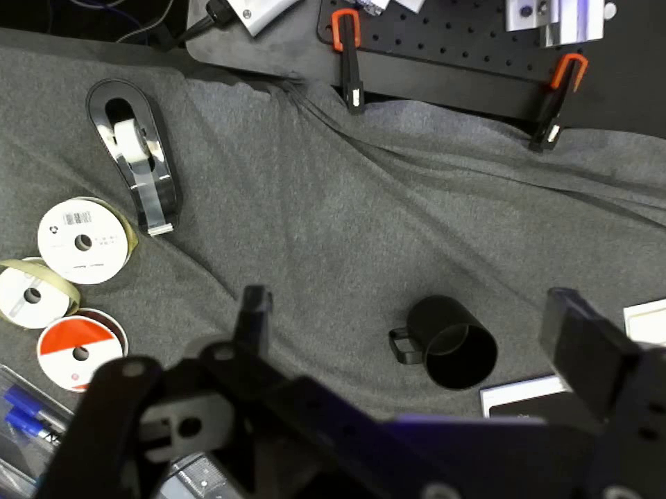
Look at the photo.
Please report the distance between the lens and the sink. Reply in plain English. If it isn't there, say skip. skip
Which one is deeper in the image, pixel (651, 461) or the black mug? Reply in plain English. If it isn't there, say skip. The black mug is further away.
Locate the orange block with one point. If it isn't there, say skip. skip
